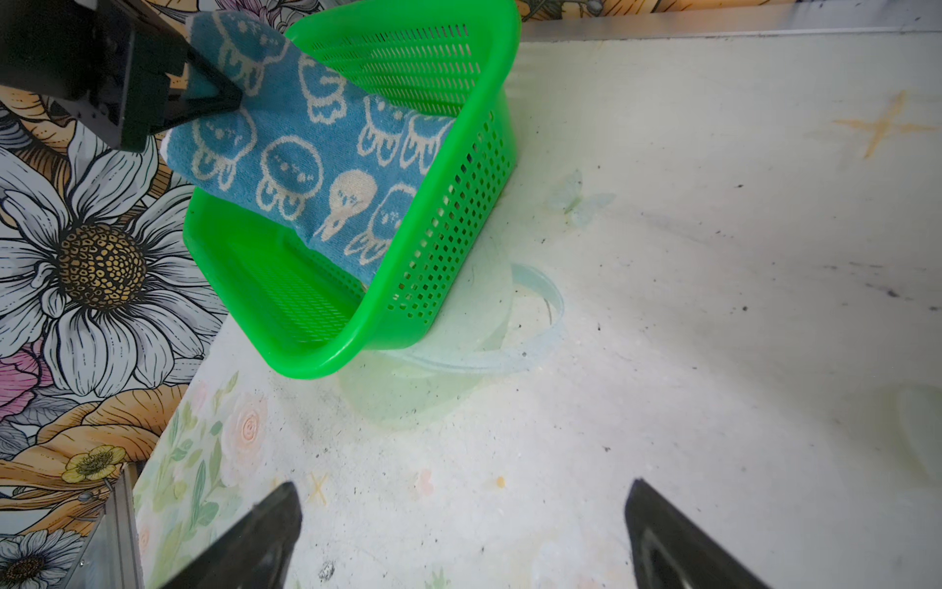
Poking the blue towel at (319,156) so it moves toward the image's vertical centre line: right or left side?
left

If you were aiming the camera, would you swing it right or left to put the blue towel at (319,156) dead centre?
left

